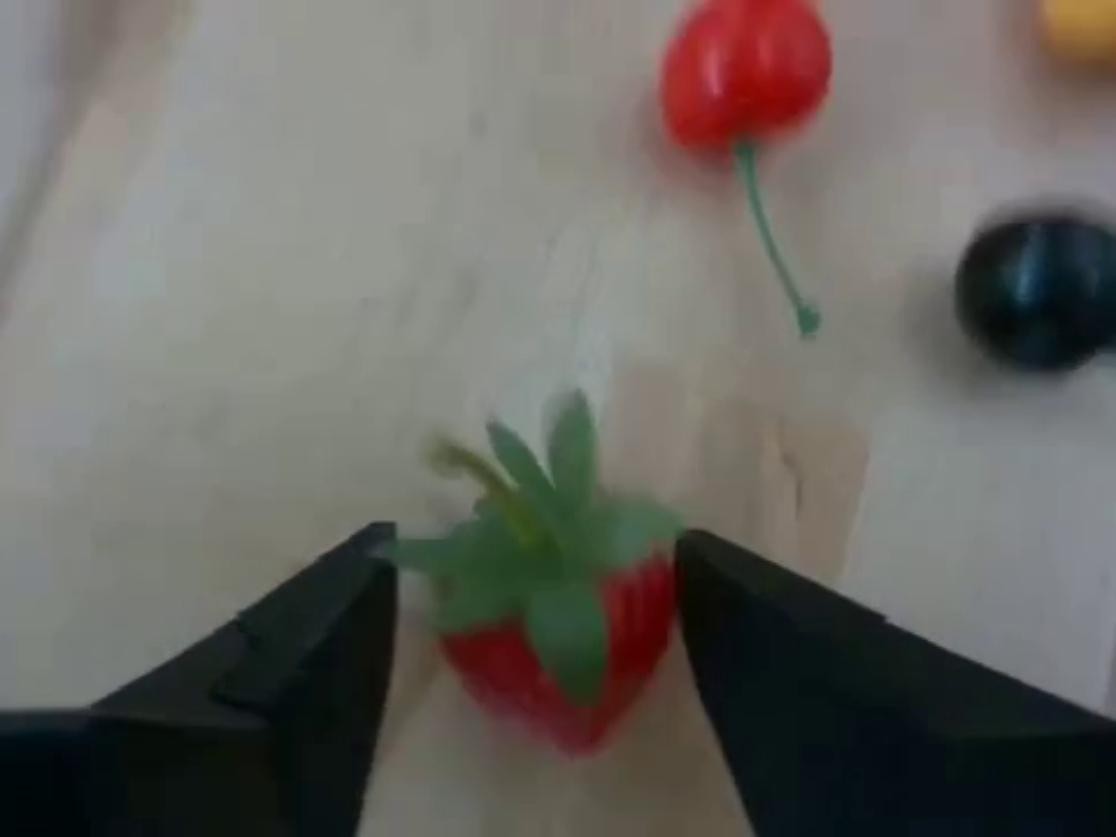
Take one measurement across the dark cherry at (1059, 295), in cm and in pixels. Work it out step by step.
Physical size: about 2.3 cm
Endpoints: (1059, 212), (1059, 370)
Size in pixels = 370 - 212 = 158 px
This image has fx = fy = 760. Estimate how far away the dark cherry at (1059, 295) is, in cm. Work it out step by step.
Distance from the camera = focal length * physical size / size in pixels = 760 * 2.3 / 158 = 11.1 cm
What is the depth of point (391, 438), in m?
0.118
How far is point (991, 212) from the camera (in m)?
0.125
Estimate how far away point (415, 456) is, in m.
0.118
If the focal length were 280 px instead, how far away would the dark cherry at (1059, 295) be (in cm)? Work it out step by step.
Distance from the camera = focal length * physical size / size in pixels = 280 * 2.3 / 158 = 4.1 cm
